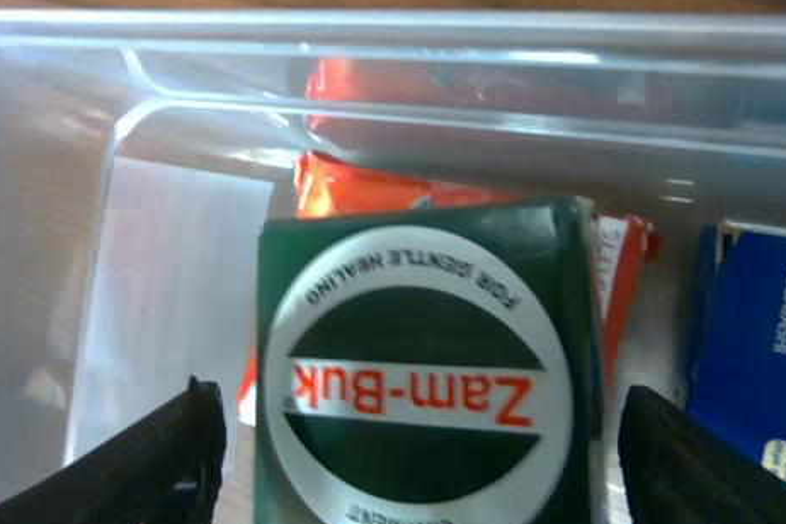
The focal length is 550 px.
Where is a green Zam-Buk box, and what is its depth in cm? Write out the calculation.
Pixel: (429, 398)
Opposite edges: (261, 367), (596, 367)
Span in the image = 596 - 261 = 335 px
Real span ≈ 5.7 cm
Distance from the camera = focal length * real span / span in the image = 550 * 5.7 / 335 = 9.4 cm
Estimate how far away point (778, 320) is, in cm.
10.6
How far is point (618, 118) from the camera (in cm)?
14.5
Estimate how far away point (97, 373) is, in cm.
20.9
